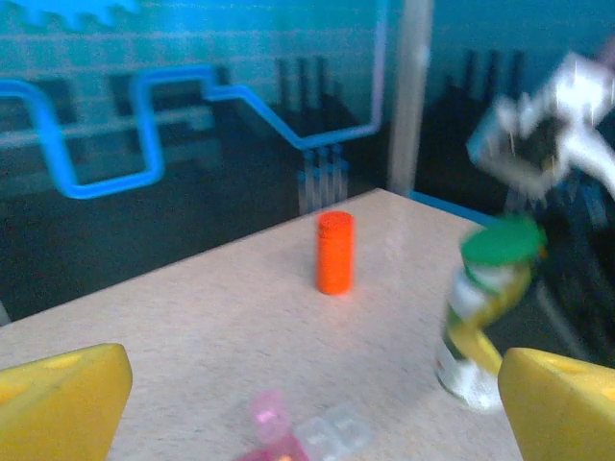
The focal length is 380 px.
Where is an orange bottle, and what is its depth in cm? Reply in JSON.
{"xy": [335, 252], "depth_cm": 49.4}
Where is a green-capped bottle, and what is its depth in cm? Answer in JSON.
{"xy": [486, 307], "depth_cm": 18.5}
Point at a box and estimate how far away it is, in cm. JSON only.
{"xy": [312, 437], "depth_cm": 31.5}
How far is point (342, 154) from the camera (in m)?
0.772
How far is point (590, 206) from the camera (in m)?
0.173
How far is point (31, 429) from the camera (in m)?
0.061
